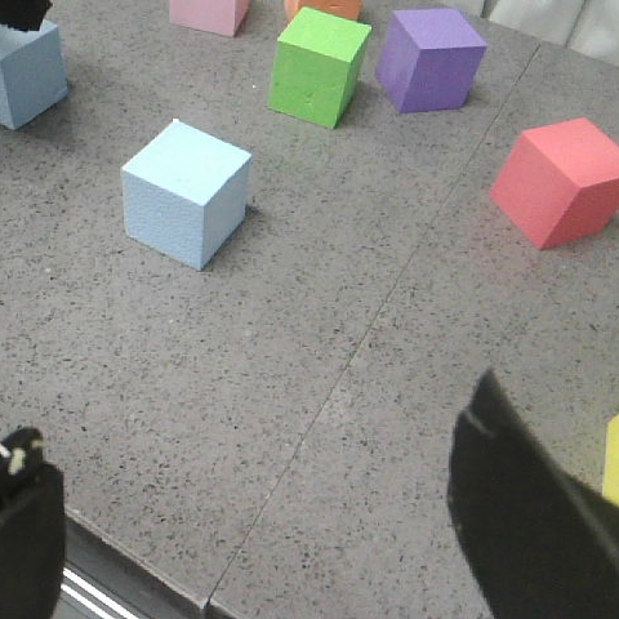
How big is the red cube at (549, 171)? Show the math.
True span ≈ 8.8 cm
Endpoints: (516, 143), (607, 221)
Apparent span = sqrt((607 - 516)^2 + (221 - 143)^2) = 120 px
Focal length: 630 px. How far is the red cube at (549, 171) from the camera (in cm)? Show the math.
Depth = focal length * true span / apparent span = 630 * 8.8 / 120 = 46.2 cm
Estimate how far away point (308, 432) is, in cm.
35.1
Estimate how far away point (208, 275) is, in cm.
41.5
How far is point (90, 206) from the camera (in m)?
0.444
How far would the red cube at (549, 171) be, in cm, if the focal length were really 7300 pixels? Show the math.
Depth = focal length * true span / apparent span = 7300 * 8.8 / 120 = 535.3 cm
